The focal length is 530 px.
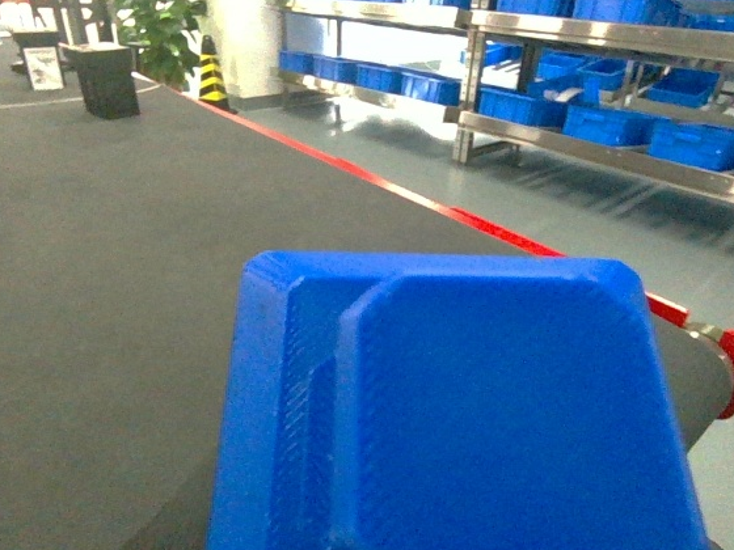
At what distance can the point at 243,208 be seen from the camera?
726 mm

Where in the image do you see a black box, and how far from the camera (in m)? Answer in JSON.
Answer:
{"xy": [108, 80], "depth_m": 1.073}

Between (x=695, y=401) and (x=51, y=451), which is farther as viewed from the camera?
(x=695, y=401)

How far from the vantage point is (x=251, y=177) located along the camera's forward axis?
0.834 m

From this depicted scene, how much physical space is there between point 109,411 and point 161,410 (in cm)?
3.7

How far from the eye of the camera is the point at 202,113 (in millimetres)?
1168

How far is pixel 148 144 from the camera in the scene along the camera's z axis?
0.967 metres

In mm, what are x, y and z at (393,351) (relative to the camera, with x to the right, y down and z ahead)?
(3, 9, 62)

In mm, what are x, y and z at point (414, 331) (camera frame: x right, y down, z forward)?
(6, 7, 63)

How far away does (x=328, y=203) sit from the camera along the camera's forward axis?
752mm

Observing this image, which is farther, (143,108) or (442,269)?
(143,108)

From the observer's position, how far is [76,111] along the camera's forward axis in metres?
1.147

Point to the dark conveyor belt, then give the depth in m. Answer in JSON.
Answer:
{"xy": [74, 258], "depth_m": 0.585}

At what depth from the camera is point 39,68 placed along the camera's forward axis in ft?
4.284

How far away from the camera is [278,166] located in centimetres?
88.3

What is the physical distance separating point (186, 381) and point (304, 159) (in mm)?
584

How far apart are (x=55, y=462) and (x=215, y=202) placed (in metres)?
0.462

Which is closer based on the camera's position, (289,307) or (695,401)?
(289,307)

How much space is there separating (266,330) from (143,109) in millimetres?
1274
